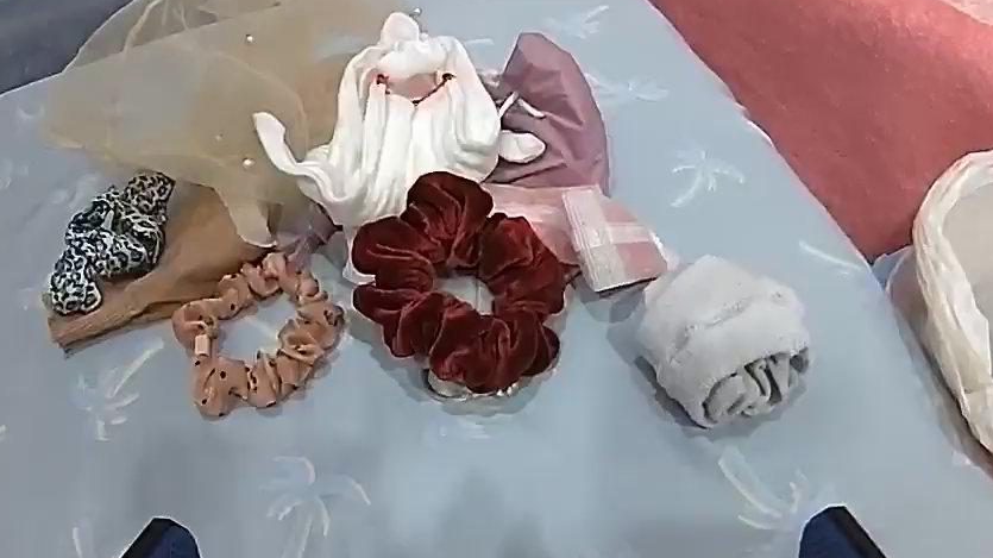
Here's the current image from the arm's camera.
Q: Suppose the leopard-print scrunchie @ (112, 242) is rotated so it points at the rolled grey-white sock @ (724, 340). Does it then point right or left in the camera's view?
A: right
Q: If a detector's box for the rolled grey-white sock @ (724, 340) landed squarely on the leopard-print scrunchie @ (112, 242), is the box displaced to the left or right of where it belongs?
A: left
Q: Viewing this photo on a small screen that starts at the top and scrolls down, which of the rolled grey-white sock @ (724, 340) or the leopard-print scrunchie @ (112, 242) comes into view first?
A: the leopard-print scrunchie
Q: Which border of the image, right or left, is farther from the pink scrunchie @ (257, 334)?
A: right
